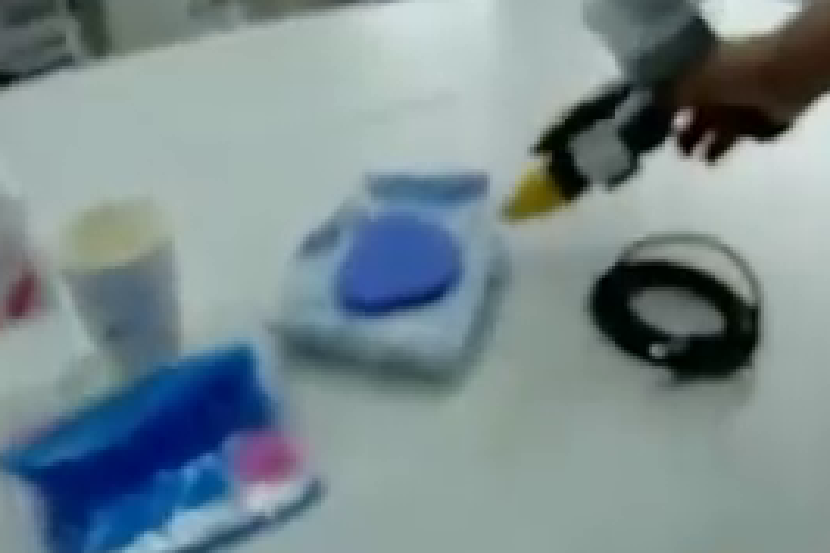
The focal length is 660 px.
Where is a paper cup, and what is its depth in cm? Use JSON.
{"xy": [117, 257], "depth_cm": 31.3}
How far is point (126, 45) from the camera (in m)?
2.85
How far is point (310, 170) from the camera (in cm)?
57.1
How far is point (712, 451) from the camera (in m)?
0.28
